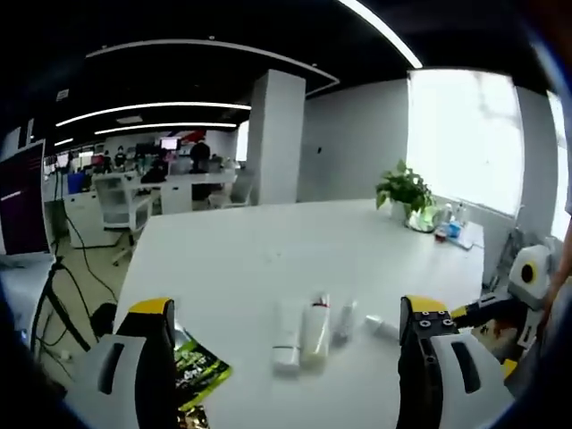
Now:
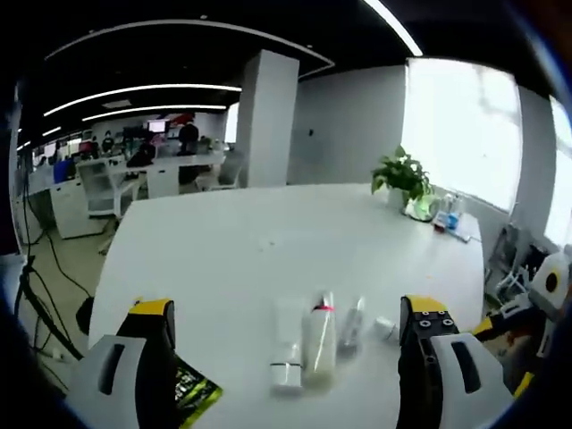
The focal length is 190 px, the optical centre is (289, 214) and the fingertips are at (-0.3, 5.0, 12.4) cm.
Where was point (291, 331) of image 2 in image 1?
[292, 323]
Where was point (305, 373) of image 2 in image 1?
[302, 355]
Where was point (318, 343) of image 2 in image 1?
[315, 333]
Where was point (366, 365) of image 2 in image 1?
[358, 353]
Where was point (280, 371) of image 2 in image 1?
[282, 352]
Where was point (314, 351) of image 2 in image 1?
[310, 338]
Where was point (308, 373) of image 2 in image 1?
[305, 355]
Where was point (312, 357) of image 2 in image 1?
[308, 343]
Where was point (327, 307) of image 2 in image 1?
[324, 304]
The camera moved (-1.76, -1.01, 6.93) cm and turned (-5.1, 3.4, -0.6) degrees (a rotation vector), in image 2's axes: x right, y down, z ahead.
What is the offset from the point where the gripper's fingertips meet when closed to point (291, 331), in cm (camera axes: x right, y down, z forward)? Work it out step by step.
Same point in image 1: (292, 323)
Lens distortion: too large to triangulate
Estimated depth ~ 26.5 cm
Right of the camera ~ 0.3 cm
Down from the camera ~ 18.9 cm
Offset = (right, down, depth) - fingertips = (0.3, 18.9, 26.5) - (-0.3, 5.0, 12.4) = (0.6, 13.9, 14.1) cm
If I closed now, would that point be between the fingertips? no
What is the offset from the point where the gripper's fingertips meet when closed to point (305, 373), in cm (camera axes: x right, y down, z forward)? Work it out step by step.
Same point in image 1: (302, 355)
Lens distortion: too large to triangulate
Estimated depth ~ 17.7 cm
Right of the camera ~ 2.0 cm
Down from the camera ~ 20.1 cm
Offset = (right, down, depth) - fingertips = (2.0, 20.1, 17.7) - (-0.3, 5.0, 12.4) = (2.3, 15.1, 5.3) cm
If I closed now, would that point be between the fingertips? no
